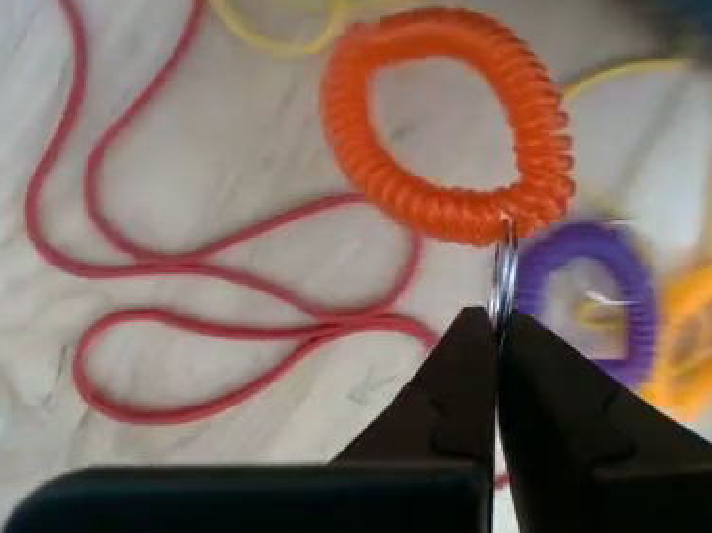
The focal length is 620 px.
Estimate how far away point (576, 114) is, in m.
0.168
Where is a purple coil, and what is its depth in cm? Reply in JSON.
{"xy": [582, 240], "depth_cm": 17.2}
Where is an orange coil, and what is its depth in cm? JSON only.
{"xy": [453, 213], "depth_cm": 10.7}
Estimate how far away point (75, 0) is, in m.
0.123
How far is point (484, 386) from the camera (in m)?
0.075
